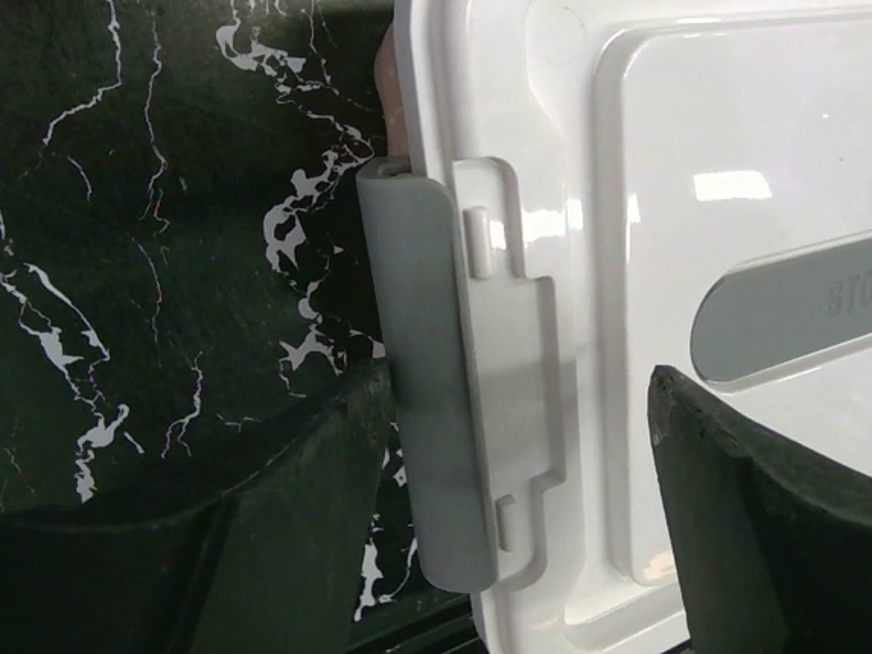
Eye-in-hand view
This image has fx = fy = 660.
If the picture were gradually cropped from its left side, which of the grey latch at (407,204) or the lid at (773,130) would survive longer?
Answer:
the lid
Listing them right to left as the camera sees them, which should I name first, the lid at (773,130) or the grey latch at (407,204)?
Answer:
the lid
